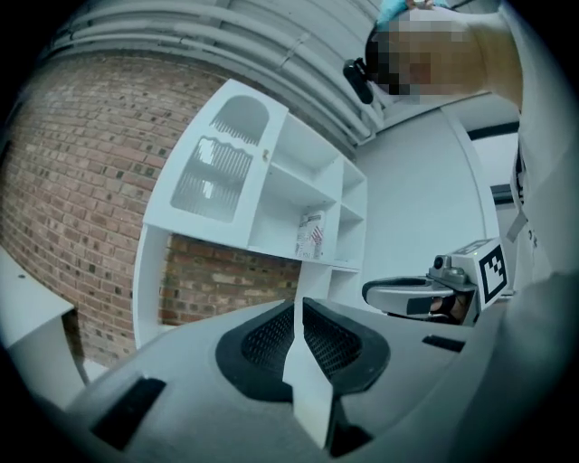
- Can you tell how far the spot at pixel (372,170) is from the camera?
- 1183 mm.
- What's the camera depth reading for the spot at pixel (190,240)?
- 554 mm.
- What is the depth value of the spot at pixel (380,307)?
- 129 mm.
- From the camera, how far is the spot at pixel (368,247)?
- 1069 mm.
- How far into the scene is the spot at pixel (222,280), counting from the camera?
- 625 mm.
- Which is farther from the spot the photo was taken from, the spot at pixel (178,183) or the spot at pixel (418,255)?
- The spot at pixel (418,255).
